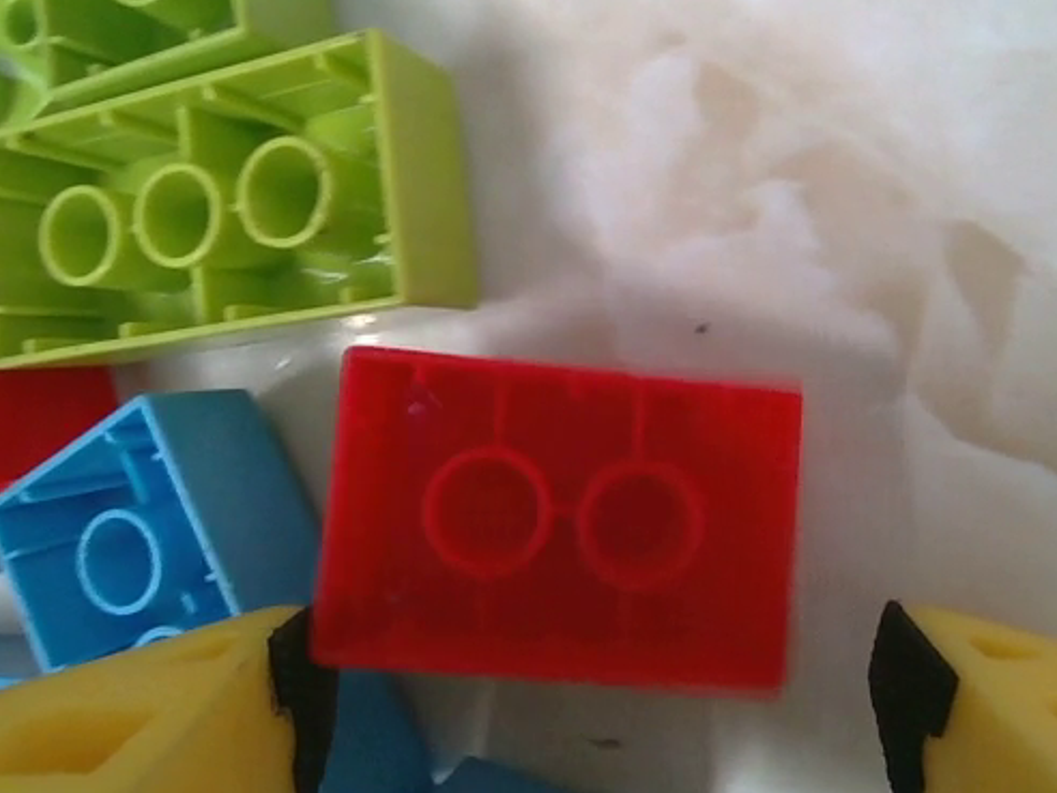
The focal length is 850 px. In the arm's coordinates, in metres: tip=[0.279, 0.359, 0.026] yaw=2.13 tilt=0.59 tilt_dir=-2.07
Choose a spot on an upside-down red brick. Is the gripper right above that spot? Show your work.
Upside-down red brick: at (566, 518)
Going straight down, the gripper lands at: (603, 648)
Gap right in the picture ≈ -0.002 m
Gap up in the picture ≈ 0.015 m
Picture right, in the arm's axes = (cos(yaw), sin(yaw)) = (cos(2.13), sin(2.13)) = (-0.531, 0.848)
Picture up, in the arm's axes = (-sin(yaw), cos(yaw)) = (-0.848, -0.531)
Move = gap right * picture right + gap up * picture up = -0.002 * (-0.531, 0.848) + 0.015 * (-0.848, -0.531) = (-0.012, -0.010) m
New position = tip + move = (0.279, 0.359) + (-0.012, -0.010) = (0.267, 0.349) m
Distance to move = sqrt((-0.012)^2 + (-0.010)^2) = 0.016 m
Lined up (within 0.02 m)? 0.016 < 0.02, so yes
